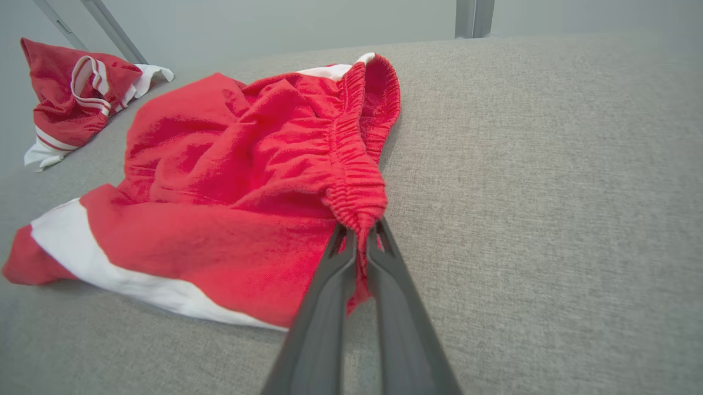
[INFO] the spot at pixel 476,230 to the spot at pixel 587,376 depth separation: 1.7 in.
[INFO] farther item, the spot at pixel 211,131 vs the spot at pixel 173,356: The spot at pixel 211,131.
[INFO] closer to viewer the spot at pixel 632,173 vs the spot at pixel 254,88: The spot at pixel 632,173.
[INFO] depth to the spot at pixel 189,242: 5.2 in.
